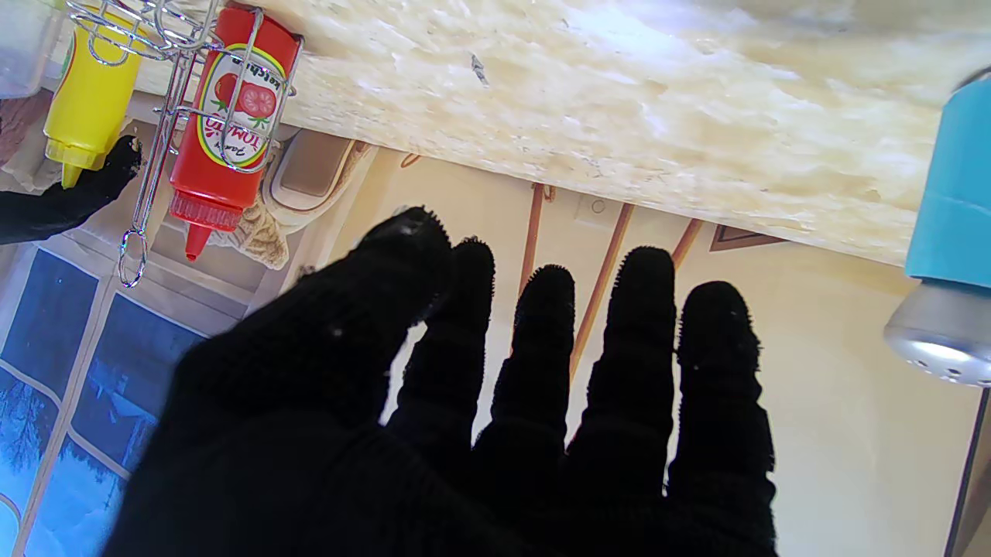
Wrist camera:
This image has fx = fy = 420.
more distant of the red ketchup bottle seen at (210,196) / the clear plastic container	the red ketchup bottle
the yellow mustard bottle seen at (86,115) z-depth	357 millimetres
